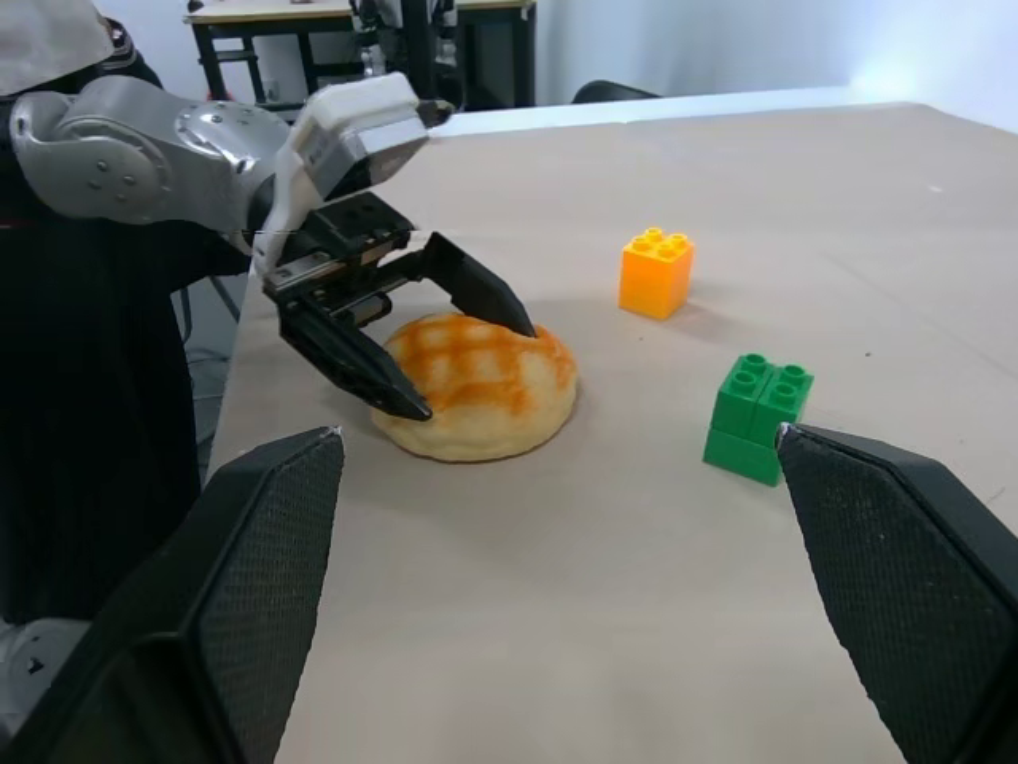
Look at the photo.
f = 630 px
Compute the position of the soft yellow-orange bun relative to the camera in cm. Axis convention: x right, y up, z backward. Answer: (-0.2, -0.2, -26.1)
